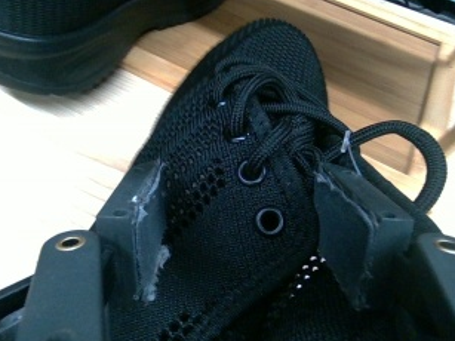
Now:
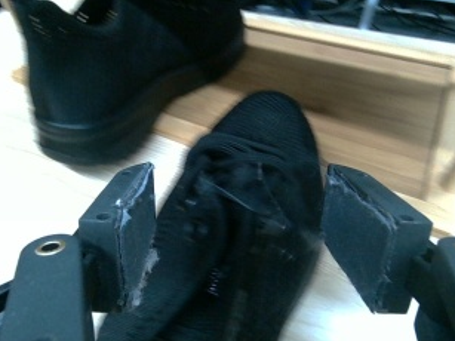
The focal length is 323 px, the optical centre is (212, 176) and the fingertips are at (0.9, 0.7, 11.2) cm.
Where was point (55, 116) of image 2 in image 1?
out of view
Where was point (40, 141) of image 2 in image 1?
out of view
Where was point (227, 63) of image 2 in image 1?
out of view
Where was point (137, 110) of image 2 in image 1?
[105, 33]
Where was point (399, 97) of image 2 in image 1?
[389, 66]
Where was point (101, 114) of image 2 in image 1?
[60, 28]
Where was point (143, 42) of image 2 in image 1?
out of view
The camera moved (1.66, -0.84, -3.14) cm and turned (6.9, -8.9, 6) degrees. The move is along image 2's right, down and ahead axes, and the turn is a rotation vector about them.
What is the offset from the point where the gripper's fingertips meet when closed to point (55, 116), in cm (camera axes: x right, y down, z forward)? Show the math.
In image 1: out of view, so can't triangulate
Depth by eye ~ 23.1 cm
Right of the camera = (x - centre x) * depth / focal length = (55 - 212) * 23.1 / 323 = -11.2 cm
Down from the camera = (y - centre y) * depth / focal length = (116 - 176) * 23.1 / 323 = -4.3 cm
From the fingertips = (right, down, depth) - fingertips = (-11.2, -4.3, 23.1) - (0.9, 0.7, 11.2) = (-12.1, -5.0, 11.9) cm
Between the fingers? no
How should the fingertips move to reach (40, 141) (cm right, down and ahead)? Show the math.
In image 1: out of view, so can't triangulate
Depth by eye ~ 24.9 cm
Right of the camera = (x - centre x) * depth / focal length = (40 - 212) * 24.9 / 323 = -13.3 cm
Down from the camera = (y - centre y) * depth / focal length = (141 - 176) * 24.9 / 323 = -2.7 cm
From the fingertips = (right, down, depth) - fingertips = (-13.3, -2.7, 24.9) - (0.9, 0.7, 11.2) = (-14.2, -3.4, 13.7) cm
Between the fingers? no
